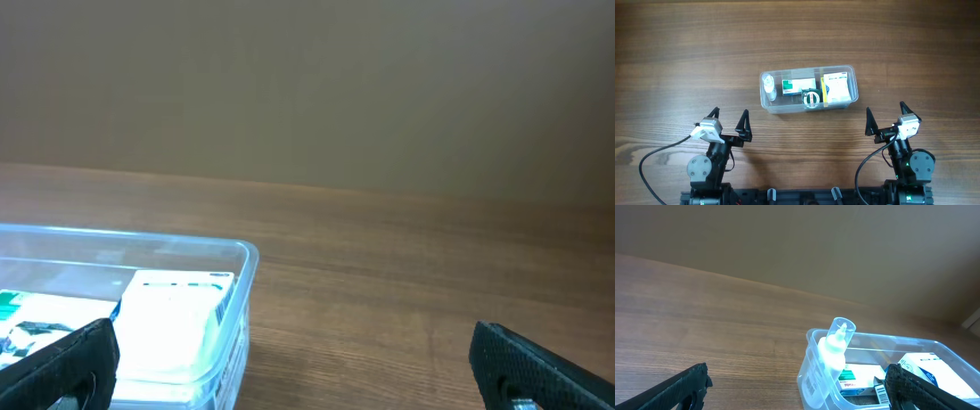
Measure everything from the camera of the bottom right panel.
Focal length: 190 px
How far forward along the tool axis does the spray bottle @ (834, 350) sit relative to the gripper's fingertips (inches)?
4.6 inches

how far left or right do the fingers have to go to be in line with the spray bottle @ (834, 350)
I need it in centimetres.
4.7 centimetres right

